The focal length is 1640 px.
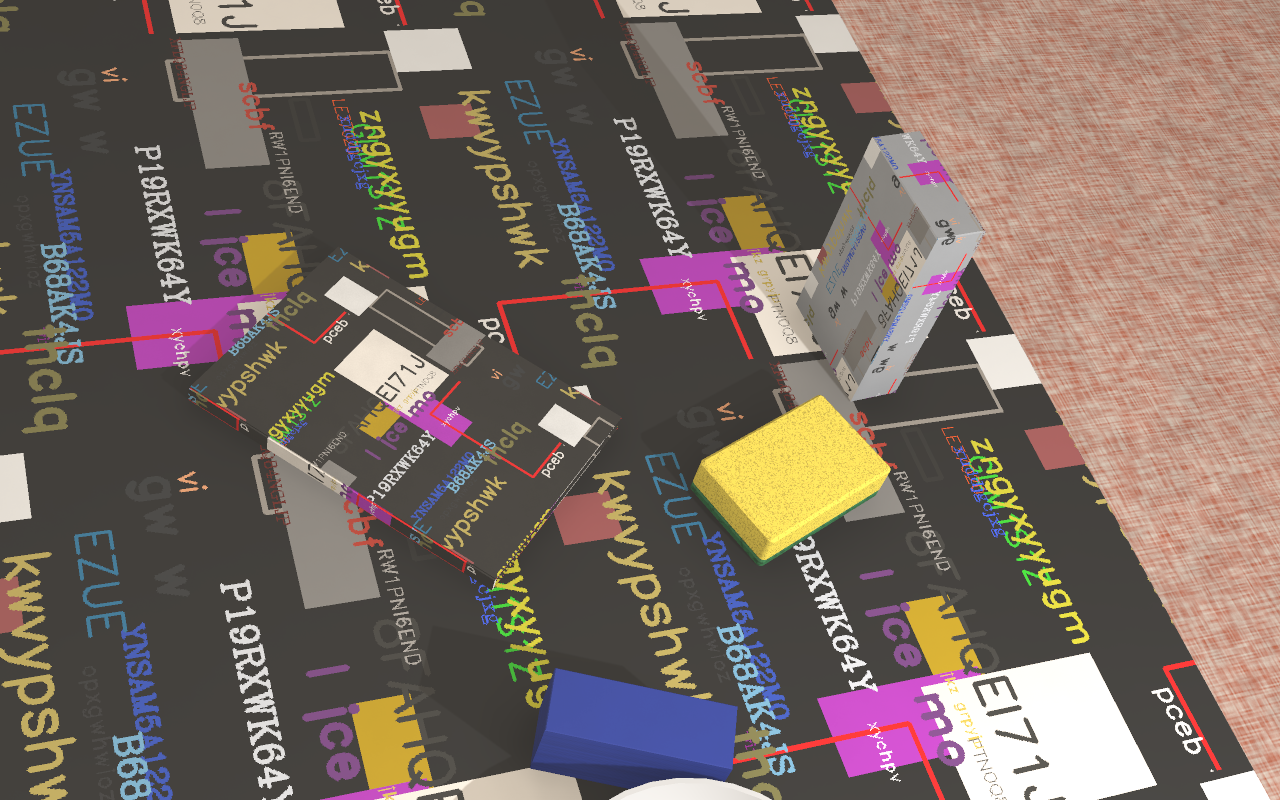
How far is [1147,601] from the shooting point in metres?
1.08

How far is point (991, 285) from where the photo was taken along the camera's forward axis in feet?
7.12

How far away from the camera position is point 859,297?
109.8 cm

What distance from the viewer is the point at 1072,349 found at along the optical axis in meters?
2.13

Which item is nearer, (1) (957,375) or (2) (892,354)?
(2) (892,354)

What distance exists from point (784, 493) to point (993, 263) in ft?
4.10

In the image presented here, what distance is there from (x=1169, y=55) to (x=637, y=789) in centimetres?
204.0

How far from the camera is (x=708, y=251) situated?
1.19m

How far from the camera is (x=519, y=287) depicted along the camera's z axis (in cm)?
112.9

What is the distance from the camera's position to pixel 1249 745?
5.953 feet

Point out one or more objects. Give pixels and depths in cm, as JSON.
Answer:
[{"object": "box", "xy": [888, 264], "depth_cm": 105.8}, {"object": "sponge", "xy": [789, 479], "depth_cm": 104.0}]

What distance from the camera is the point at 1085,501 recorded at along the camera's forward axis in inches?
44.33

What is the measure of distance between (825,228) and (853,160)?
8.5 centimetres

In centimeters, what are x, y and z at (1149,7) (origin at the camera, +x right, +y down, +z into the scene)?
(82.3, -63.4, 264.7)

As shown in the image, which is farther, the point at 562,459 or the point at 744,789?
the point at 562,459

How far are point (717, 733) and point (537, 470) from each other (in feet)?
0.70

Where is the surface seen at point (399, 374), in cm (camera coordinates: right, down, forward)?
(-15.3, -1.6, 104.5)
